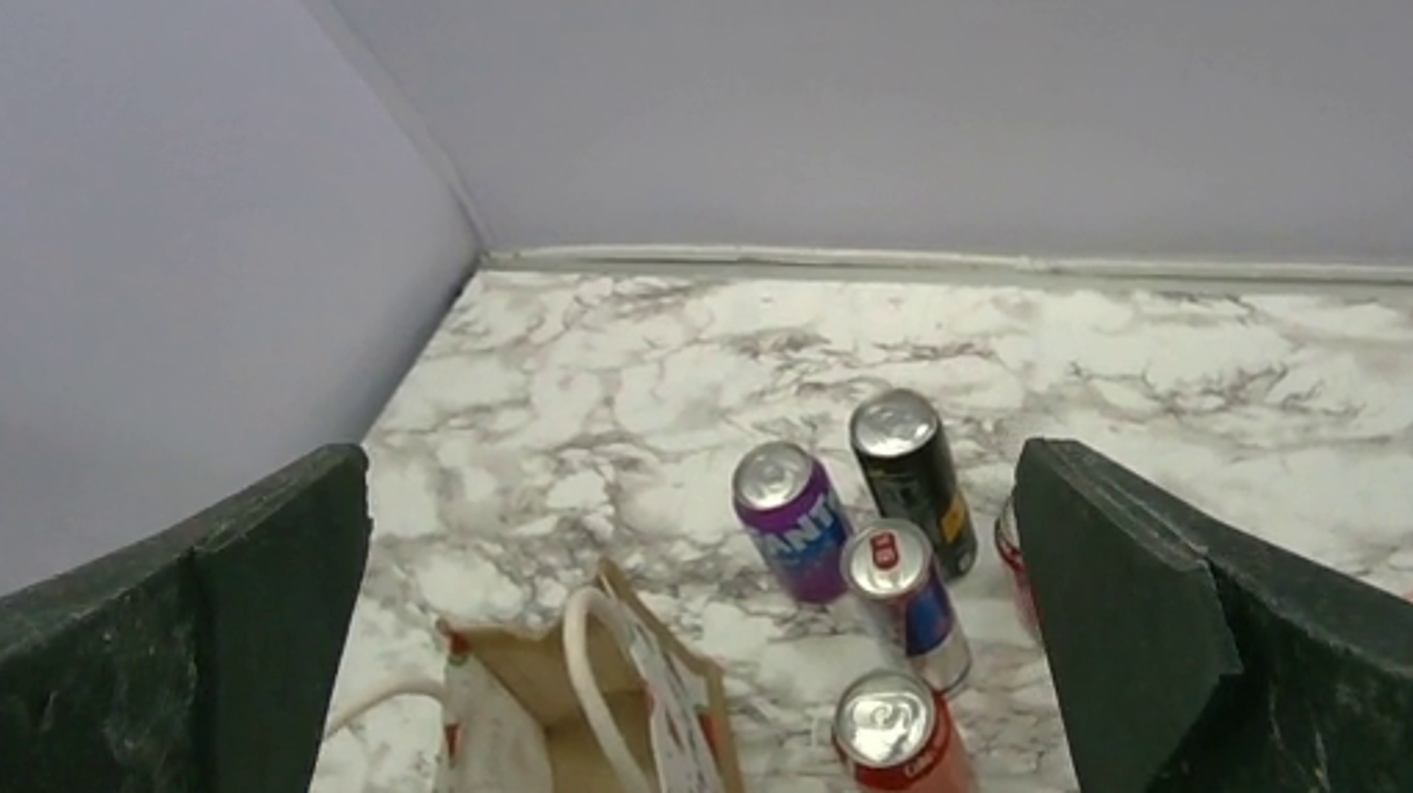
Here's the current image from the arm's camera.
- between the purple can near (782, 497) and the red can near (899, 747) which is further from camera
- the purple can
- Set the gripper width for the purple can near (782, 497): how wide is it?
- 0.061 metres
